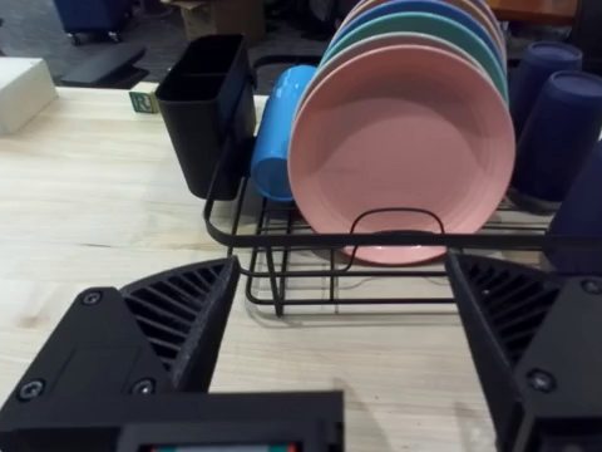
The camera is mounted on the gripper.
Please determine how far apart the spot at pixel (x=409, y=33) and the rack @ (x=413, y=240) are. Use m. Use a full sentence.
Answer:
Taking depth into account, the spot at pixel (x=409, y=33) and the rack @ (x=413, y=240) are 0.158 meters apart.
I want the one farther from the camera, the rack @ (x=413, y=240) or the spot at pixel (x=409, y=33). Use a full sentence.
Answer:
Between the spot at pixel (x=409, y=33) and the rack @ (x=413, y=240), the one that lies farther from the camera is the spot at pixel (x=409, y=33).
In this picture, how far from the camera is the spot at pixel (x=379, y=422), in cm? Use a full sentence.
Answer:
The spot at pixel (x=379, y=422) is at a depth of 29.0 centimeters.
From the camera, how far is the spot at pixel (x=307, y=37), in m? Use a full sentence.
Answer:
The spot at pixel (x=307, y=37) has a depth from the camera of 3.334 meters.
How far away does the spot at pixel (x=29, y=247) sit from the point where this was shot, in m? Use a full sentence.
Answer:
Seen from the camera, the spot at pixel (x=29, y=247) lies at a depth of 0.429 meters.
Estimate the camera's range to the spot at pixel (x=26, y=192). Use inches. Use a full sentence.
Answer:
Looking through the camera, the spot at pixel (x=26, y=192) is about 19.4 inches away.
